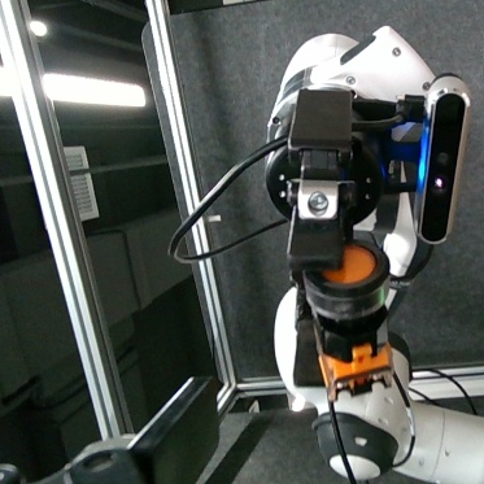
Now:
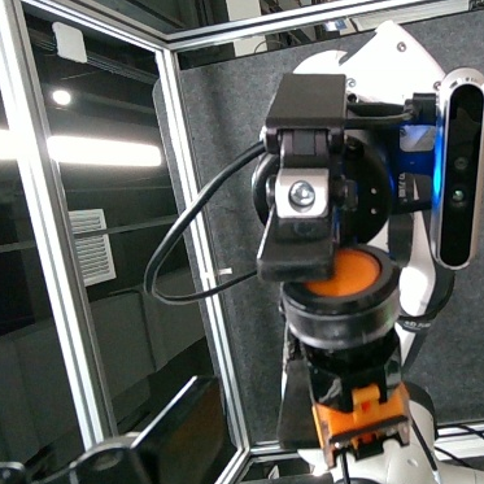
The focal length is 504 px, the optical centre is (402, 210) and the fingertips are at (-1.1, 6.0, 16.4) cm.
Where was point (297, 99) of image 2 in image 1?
[313, 119]
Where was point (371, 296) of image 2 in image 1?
[370, 284]
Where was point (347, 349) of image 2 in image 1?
[350, 320]
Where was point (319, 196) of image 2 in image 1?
[331, 203]
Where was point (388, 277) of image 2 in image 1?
[383, 268]
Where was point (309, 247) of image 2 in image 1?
[325, 245]
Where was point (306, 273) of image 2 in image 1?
[323, 265]
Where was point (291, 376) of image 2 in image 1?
[301, 332]
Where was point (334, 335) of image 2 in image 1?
[341, 310]
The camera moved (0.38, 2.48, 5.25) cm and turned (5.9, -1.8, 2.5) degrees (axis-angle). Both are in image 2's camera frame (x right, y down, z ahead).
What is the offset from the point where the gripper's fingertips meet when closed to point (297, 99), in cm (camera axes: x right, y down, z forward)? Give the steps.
In image 1: (313, 119)
Lens distortion: small
Without the rotation = (313, 119) rotated by (-5.9, 1.8, -2.5) degrees = (328, 176)
Disparity in y = 176 - 99 = 77 px
Pixels from centre = 176 - 210 = -34 px
Depth = (focal length · move down - pixels from centre · move ahead) / disparity = (504 · 2.48 - (-34) · 5.25) / 77 = (1249.92 - (-178.5)) / 77 = 1428.42 / 77 = 18.6 cm
Right of the camera = (x - centre x) · depth / focal length = (297 - 402) · 18.6 / 504 = -3.9 cm
Down from the camera = (y - centre y) · depth / focal length = (99 - 210) · 18.6 / 504 = -4.1 cm
Offset = (right, down, depth) - fingertips = (-3.9, -4.1, 18.6) - (-1.1, 6.0, 16.4) = (-2.8, -10.1, 2.2) cm
Between the fingers? no
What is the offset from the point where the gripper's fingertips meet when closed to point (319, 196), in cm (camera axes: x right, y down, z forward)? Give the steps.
In image 1: (331, 203)
Lens distortion: small
Without the rotation = (331, 203) rotated by (-5.9, 1.8, -2.5) degrees = (348, 258)
Disparity in y = 258 - 196 = 62 px
Pixels from centre = 258 - 210 = 48 px
Depth = (focal length · move down - pixels from centre · move ahead) / disparity = (504 · 2.48 - 48 · 5.25) / 62 = (1249.92 - 252) / 62 = 997.92 / 62 = 16.1 cm
Right of the camera = (x - centre x) · depth / focal length = (319 - 402) · 16.1 / 504 = -2.7 cm
Down from the camera = (y - centre y) · depth / focal length = (196 - 210) · 16.1 / 504 = -0.4 cm
Offset = (right, down, depth) - fingertips = (-2.7, -0.4, 16.1) - (-1.1, 6.0, 16.4) = (-1.6, -6.4, -0.3) cm
Between the fingers? no
